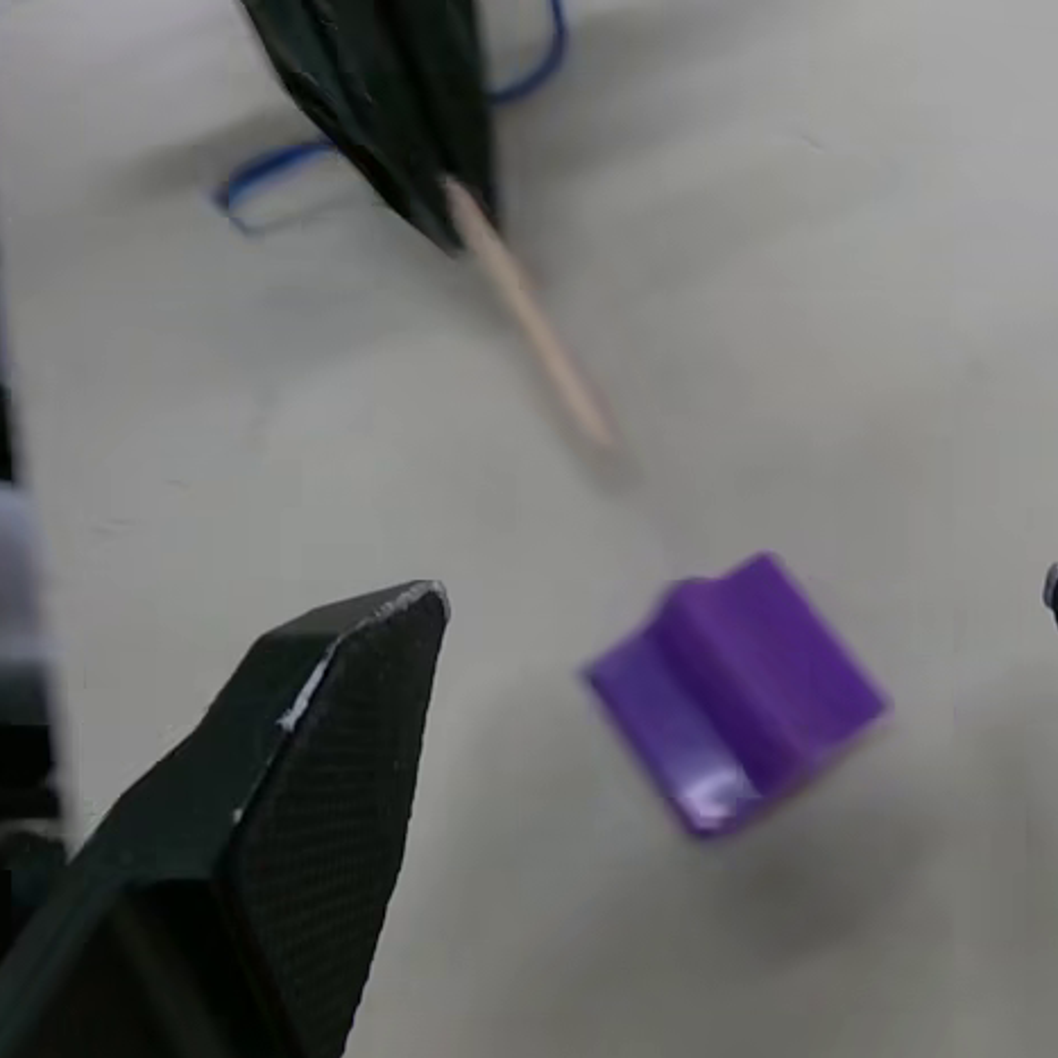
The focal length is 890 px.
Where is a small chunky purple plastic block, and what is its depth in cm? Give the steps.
Location: (737, 692)
Edge pixels: (640, 758), (823, 620)
Apparent span = sqrt((823 - 640)^2 + (758 - 620)^2) = 229 px
Physical span ≈ 3.1 cm
Depth = focal length * physical span / apparent span = 890 * 3.1 / 229 = 12.0 cm
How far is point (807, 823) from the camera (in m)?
0.122
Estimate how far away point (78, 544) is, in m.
0.159
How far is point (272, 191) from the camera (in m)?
0.204
